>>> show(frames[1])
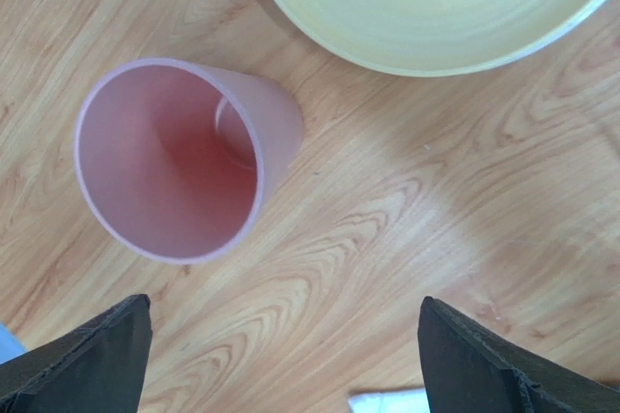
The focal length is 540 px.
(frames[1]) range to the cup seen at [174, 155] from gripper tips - 17.6 cm
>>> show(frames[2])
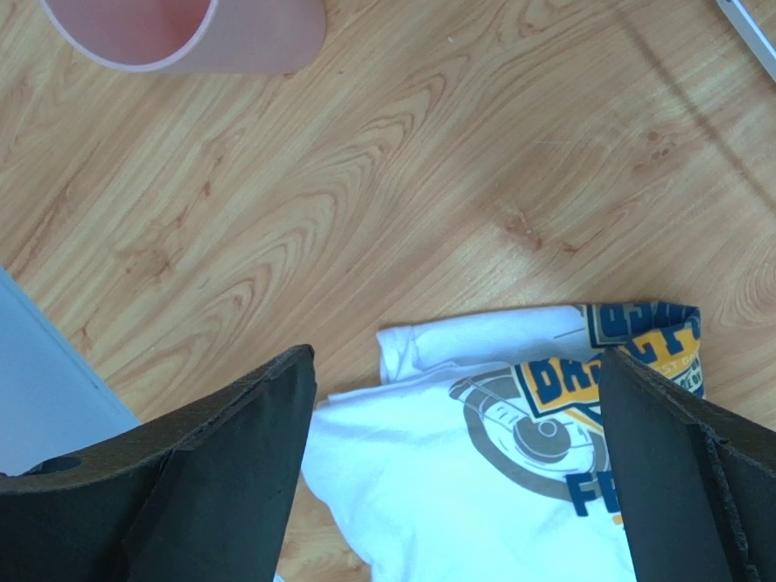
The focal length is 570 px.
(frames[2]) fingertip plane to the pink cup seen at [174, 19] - 21.9 cm
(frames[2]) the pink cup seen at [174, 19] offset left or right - left: 15.1 cm
